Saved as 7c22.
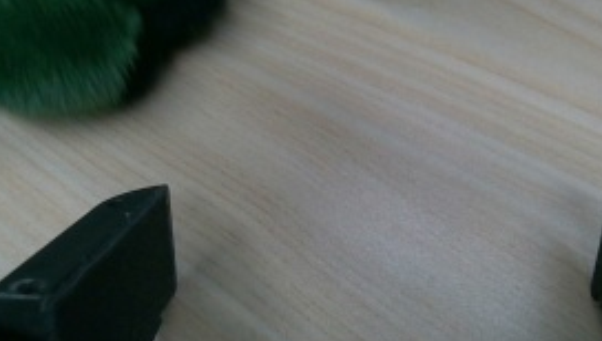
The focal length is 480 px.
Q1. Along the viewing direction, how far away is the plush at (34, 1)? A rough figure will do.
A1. ~11cm.

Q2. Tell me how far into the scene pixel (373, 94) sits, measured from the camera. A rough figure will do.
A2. ~12cm.

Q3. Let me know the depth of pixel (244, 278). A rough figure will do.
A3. ~10cm.

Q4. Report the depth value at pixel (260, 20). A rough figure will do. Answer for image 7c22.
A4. ~14cm.

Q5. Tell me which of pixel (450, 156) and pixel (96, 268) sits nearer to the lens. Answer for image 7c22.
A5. Pixel (96, 268).

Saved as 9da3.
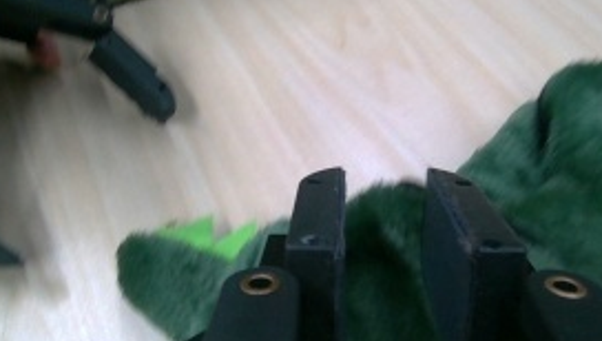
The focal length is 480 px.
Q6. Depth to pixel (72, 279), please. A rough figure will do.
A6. ~18cm.

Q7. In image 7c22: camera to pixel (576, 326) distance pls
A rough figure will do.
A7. ~9cm.

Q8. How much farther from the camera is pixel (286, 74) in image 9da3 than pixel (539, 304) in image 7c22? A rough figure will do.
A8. 14cm.

